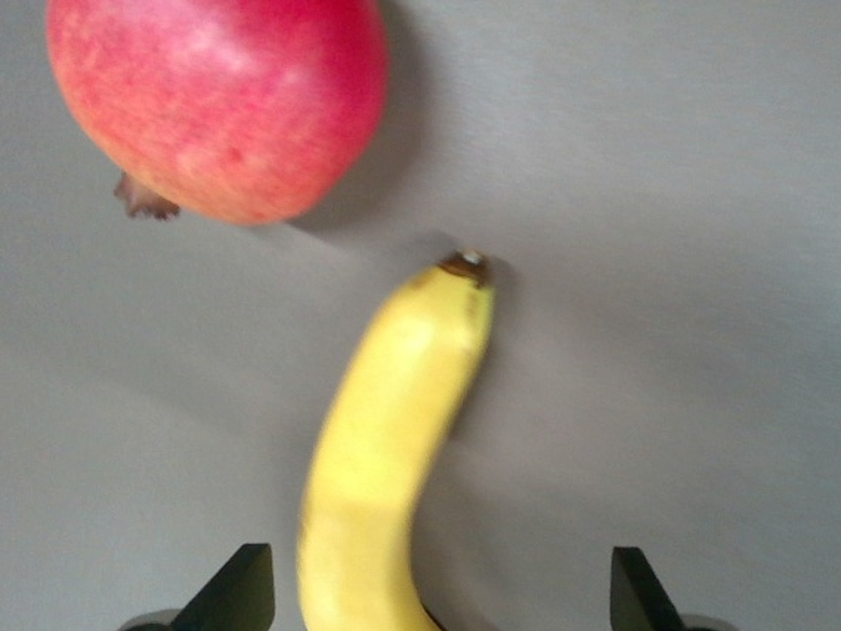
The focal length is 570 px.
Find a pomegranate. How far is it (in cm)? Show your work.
Position in the image: (218, 102)
Edges: (71, 112), (382, 112)
Apparent span = 382 - 71 = 311 px
Actual span: about 7.0 cm
Depth = focal length * actual span / apparent span = 570 * 7.0 / 311 = 12.8 cm
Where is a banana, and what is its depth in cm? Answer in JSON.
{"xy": [386, 473], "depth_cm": 18.0}
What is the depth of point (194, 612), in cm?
11.6
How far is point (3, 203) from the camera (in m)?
0.210
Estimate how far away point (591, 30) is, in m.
0.166
